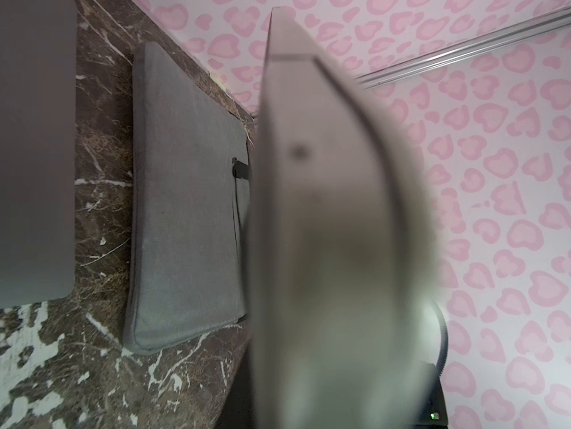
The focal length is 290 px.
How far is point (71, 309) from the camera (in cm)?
26.8
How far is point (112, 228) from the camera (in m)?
0.33
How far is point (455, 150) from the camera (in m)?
0.75
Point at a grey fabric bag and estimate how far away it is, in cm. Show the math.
Position in the image: (191, 201)
Edge pixels: (183, 341), (193, 82)
Span in pixels = sqrt((193 - 183)**2 + (341 - 82)**2) = 259 px
Real span ~ 37.6 cm
Distance from the camera = focal length * real span / span in pixels = 290 * 37.6 / 259 = 42.1 cm
